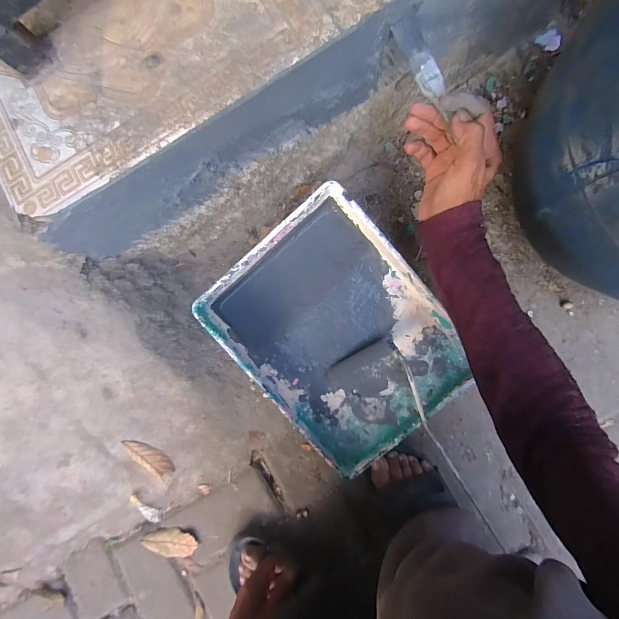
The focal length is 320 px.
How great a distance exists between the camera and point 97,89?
35.0 centimetres

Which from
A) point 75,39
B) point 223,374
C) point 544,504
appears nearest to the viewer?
point 544,504

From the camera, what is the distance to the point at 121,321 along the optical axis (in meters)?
0.47

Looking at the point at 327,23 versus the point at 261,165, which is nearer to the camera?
the point at 327,23

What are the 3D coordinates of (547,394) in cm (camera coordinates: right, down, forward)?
(21.8, 7.8, 29.2)

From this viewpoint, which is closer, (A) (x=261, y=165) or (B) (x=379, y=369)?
(A) (x=261, y=165)

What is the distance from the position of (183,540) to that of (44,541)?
0.826 feet

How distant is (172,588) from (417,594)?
0.59 metres

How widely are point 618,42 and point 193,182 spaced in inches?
16.23

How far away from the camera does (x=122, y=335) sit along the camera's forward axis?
0.47 metres

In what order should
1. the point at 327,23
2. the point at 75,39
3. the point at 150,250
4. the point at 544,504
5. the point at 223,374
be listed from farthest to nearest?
the point at 223,374, the point at 150,250, the point at 75,39, the point at 327,23, the point at 544,504

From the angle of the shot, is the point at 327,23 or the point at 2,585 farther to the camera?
the point at 2,585

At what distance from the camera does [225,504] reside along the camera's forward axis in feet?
1.79

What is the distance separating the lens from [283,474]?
53.7cm

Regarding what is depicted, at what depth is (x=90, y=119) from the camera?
349 millimetres

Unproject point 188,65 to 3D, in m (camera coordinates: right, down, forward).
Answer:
(-0.128, -0.258, 0.336)

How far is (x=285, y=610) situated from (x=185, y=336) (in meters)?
0.39

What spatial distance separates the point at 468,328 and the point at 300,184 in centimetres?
32.9

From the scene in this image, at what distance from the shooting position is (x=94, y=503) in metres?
0.55

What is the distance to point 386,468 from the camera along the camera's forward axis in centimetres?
48.7

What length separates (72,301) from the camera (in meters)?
0.45

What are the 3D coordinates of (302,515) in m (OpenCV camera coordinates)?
(-0.012, 0.342, 0.529)

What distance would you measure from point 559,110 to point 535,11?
26.4cm
